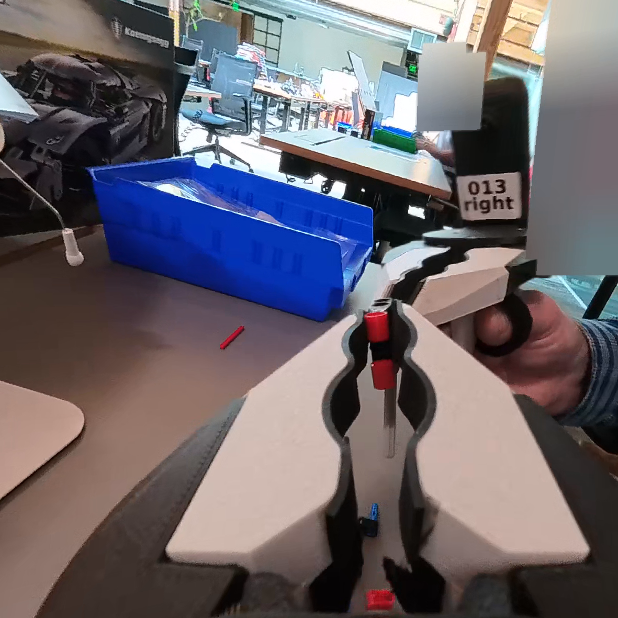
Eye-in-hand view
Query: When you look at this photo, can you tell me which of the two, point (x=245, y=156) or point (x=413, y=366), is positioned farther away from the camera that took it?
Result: It's point (x=245, y=156).
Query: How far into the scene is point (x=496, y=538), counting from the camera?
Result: Its depth is about 2.2 inches.
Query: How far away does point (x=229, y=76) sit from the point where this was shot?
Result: Roughly 181.0 inches.
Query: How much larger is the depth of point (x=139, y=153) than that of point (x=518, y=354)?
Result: That's about 16.7 inches.
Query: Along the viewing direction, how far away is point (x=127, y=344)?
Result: Maybe 16.1 inches.
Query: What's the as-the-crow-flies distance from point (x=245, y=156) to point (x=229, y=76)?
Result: About 27.9 inches, straight-line.
